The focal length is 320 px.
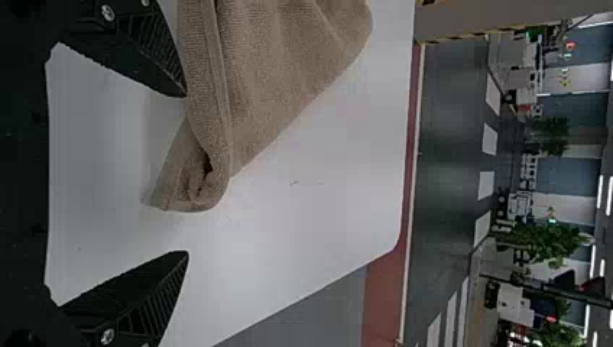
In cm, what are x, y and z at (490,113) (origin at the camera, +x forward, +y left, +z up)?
(640.1, -368.7, 120.5)

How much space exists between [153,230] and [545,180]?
44.268 feet

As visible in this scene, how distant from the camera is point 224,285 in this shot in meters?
0.280

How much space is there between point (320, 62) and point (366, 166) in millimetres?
188

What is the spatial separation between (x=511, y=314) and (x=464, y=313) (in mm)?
2061

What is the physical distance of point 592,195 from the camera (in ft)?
33.002

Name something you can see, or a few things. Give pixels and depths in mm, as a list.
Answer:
- towel (191, 180): 232 mm

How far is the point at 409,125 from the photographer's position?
2.842 metres

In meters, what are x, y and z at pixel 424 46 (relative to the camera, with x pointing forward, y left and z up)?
(2.955, -1.070, 1.185)

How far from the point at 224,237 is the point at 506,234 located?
28.415 feet

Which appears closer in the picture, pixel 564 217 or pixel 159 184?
pixel 159 184

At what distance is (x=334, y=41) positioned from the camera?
33.9 cm

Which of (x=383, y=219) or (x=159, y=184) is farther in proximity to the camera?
(x=383, y=219)

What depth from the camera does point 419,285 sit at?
3410mm

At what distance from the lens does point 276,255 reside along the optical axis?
0.331m

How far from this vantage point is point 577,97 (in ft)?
33.465

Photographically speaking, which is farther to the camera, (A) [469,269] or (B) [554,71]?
(B) [554,71]

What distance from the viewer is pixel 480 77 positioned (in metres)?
5.330
